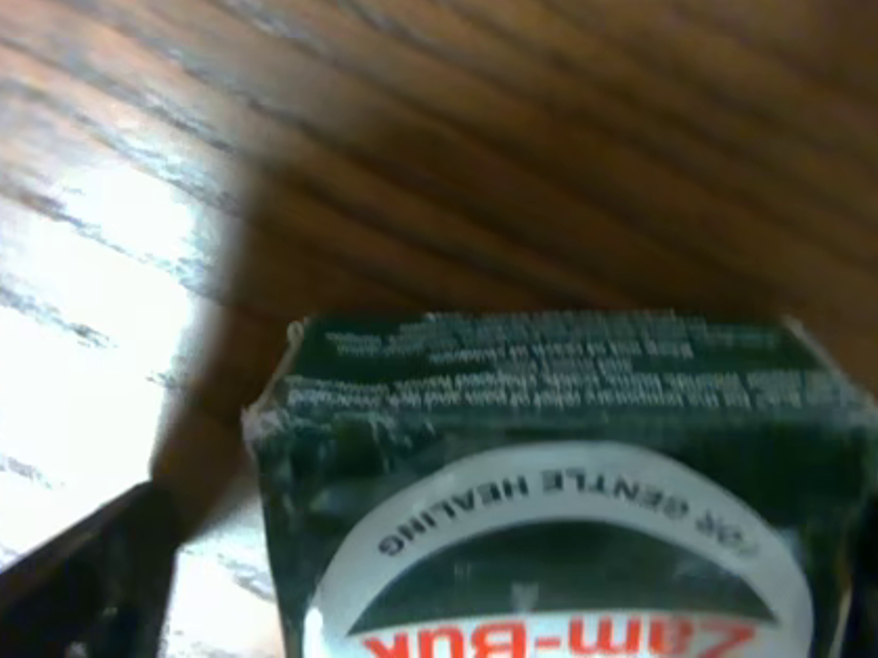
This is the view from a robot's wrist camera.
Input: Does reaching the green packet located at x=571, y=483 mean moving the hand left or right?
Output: With the gripper as reference, the green packet located at x=571, y=483 sits to the right.
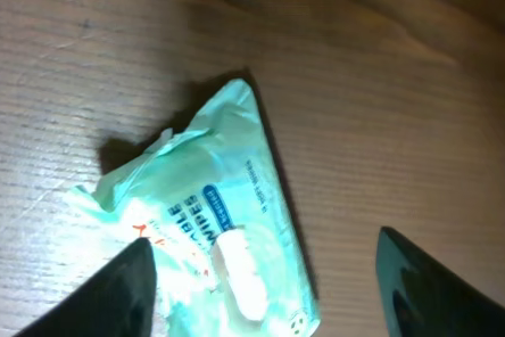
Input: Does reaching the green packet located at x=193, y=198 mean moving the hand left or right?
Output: With the gripper as reference, the green packet located at x=193, y=198 sits to the left.
